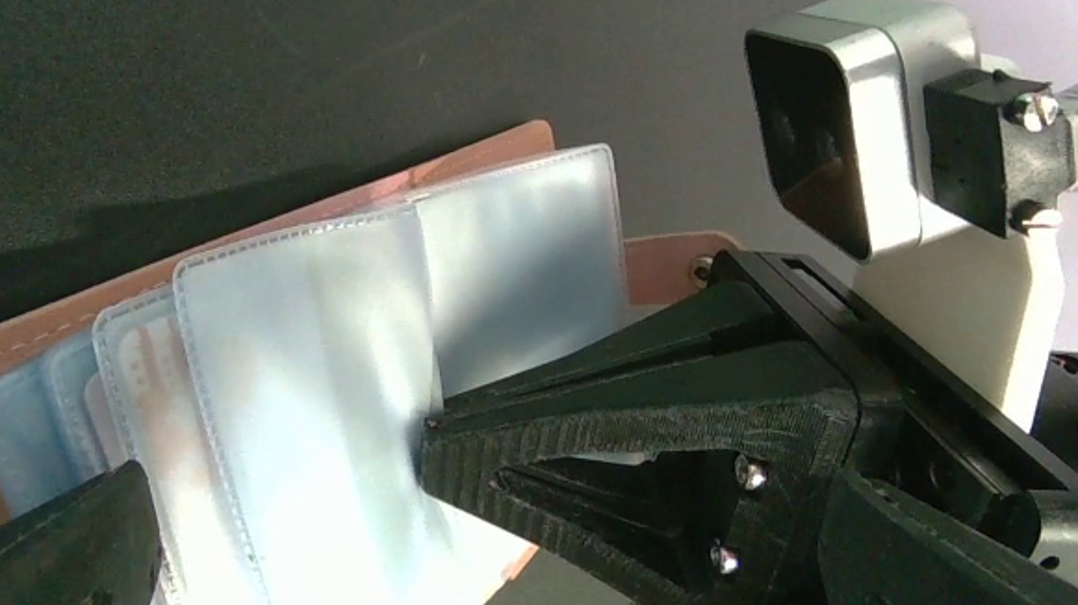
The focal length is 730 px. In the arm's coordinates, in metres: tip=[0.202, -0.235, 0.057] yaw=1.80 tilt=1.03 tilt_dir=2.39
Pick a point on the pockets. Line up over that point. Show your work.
Pockets: pixel (318, 370)
Spot straight below the gripper: (303, 473)
Gap right in the image ≈ 0.003 m
Gap up in the image ≈ 0.016 m
Image right, in the arm's axes = (cos(yaw), sin(yaw)) = (cos(1.80), sin(1.80)) = (-0.227, 0.974)
Image up, in the arm's axes = (-sin(yaw), cos(yaw)) = (-0.974, -0.227)
Move = gap right × image right + gap up × image up = 0.003 × (-0.227, 0.974) + 0.016 × (-0.974, -0.227) = (-0.016, -0.001) m
Target = tip + move = (0.202, -0.235) + (-0.016, -0.001) = (0.186, -0.236) m
Distance to move = √((-0.016)² + (-0.001)²) = 0.016 m
Lined up before moving (within 0.02 m)? 0.016 < 0.02, so yes
